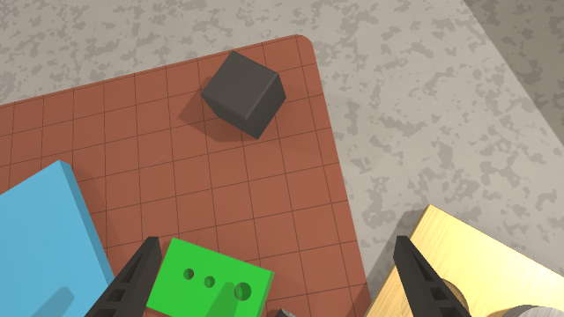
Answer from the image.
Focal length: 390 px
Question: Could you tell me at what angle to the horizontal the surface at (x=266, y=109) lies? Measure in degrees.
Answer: 90

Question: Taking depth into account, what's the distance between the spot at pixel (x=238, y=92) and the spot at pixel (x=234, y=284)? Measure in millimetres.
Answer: 130

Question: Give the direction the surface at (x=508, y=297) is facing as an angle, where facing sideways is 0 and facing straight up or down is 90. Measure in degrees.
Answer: 90

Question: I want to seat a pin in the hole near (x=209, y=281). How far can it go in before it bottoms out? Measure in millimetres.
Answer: 7

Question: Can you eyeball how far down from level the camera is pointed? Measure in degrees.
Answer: 70

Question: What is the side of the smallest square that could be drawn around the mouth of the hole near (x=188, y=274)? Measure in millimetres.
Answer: 8

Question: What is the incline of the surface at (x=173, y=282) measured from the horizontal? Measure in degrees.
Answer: 0

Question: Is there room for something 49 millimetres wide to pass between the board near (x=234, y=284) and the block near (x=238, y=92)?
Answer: Yes

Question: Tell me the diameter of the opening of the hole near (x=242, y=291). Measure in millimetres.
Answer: 12

